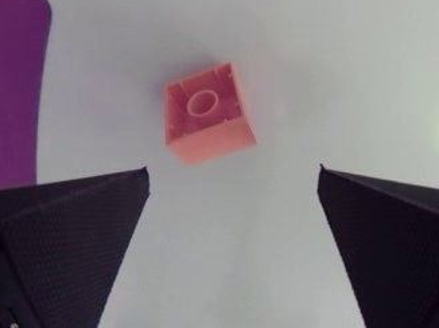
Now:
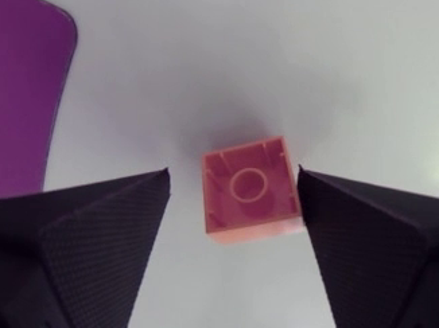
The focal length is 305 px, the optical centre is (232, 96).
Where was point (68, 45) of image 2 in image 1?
[43, 26]
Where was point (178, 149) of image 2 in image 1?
[145, 95]
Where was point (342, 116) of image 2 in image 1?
[286, 38]
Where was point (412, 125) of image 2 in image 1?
[360, 39]
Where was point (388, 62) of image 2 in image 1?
out of view
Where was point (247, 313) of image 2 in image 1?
[246, 268]
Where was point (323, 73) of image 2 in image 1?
[259, 2]
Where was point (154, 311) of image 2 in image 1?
[156, 279]
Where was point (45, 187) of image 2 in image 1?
[39, 161]
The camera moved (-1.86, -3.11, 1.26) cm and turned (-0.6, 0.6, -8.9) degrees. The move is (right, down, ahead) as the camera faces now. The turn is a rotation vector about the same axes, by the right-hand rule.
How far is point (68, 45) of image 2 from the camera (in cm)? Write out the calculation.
In image 1: (43, 26)
Lens distortion: too large to triangulate
Depth: about 11.5 cm
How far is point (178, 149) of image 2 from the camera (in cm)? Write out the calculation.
In image 1: (145, 95)
Lens distortion: small
Corrected for the turn = (145, 95) rotated by (0.6, -0.6, 8.9) degrees = (143, 78)
Parallax in y = 78 - 149 = -71 px
Pixels from centre = 78 - 96 = -18 px
Depth = (focal length * move down - pixels from centre * move ahead) / parallax = (305 * (-3.11) - (-18) * 1.26) / (-71) = (-948.55 - (-22.68)) / (-71) = -925.87 / (-71) = 13.0 cm
